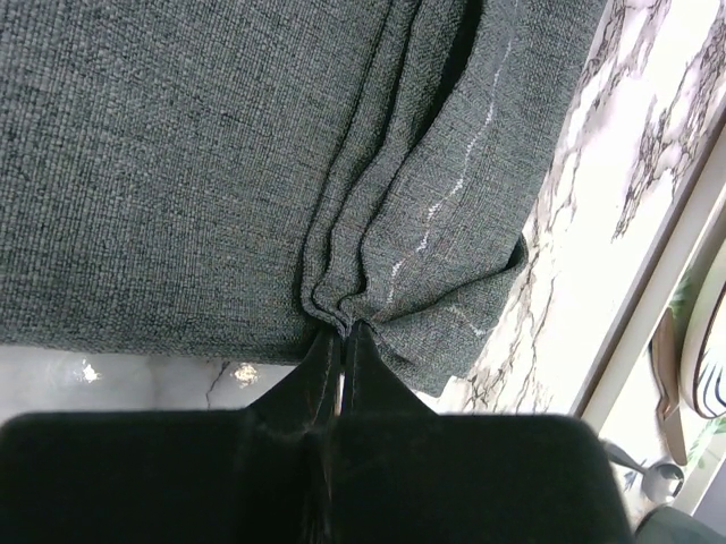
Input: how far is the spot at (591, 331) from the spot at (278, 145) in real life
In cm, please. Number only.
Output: 21.3
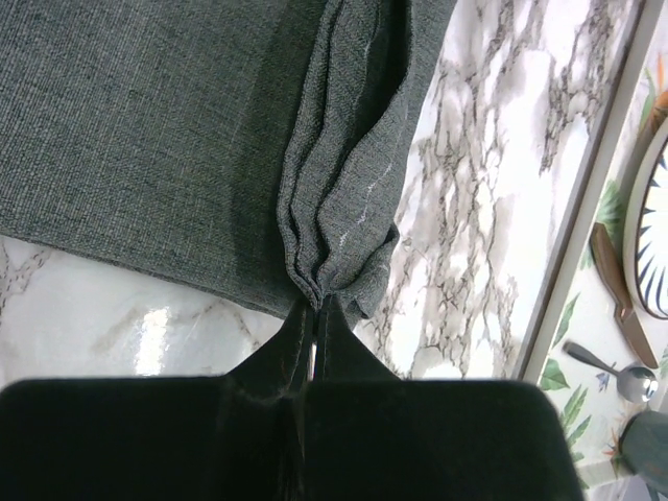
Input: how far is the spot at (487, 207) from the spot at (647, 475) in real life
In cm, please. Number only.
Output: 37.3
